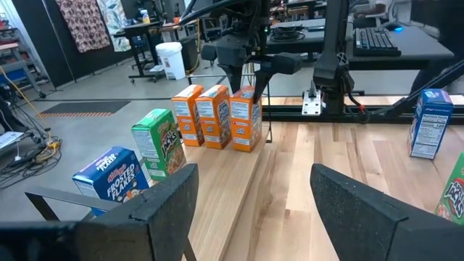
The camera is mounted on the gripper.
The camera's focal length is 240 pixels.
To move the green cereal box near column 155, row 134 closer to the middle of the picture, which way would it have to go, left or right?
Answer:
right
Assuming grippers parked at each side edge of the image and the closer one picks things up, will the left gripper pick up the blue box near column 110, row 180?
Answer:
yes
